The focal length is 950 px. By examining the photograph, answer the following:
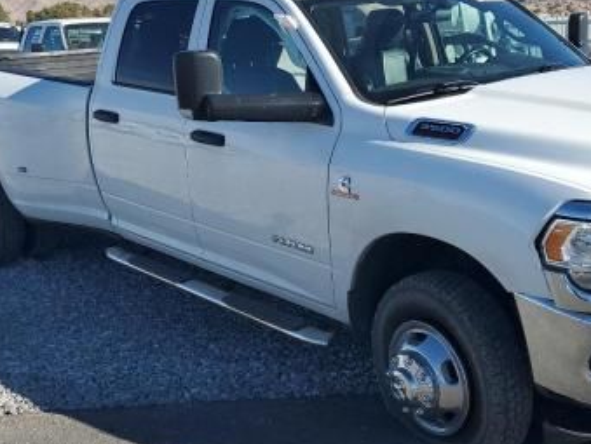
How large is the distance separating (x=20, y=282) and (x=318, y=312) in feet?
10.3

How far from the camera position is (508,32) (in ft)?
16.5

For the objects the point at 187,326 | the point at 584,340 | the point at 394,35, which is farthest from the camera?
the point at 187,326

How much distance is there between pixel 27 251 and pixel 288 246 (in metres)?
3.55

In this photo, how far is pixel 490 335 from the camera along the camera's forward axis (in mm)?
3597

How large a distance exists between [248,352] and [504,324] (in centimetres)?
206

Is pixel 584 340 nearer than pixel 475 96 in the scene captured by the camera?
Yes

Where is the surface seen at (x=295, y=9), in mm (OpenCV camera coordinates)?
(2, -1019, 4567)

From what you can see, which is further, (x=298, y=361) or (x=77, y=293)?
(x=77, y=293)

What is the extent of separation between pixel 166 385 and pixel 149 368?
275 millimetres

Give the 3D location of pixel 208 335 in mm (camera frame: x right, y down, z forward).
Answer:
(-511, 670, 5649)

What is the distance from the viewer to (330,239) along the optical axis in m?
4.24

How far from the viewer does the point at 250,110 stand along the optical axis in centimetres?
413

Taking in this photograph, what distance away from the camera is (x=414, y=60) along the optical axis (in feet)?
14.8

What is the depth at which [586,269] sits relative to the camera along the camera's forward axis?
127 inches

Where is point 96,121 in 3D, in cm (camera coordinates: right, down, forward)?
(-119, -61, 586)

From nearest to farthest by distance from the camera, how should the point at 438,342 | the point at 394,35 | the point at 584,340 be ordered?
the point at 584,340 → the point at 438,342 → the point at 394,35

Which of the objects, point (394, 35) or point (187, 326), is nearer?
point (394, 35)

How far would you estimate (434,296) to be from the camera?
12.3ft

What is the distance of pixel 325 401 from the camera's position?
4.67 meters

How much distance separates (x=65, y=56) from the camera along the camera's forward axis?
8296 mm

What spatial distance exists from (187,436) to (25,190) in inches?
118

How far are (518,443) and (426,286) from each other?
2.40 feet
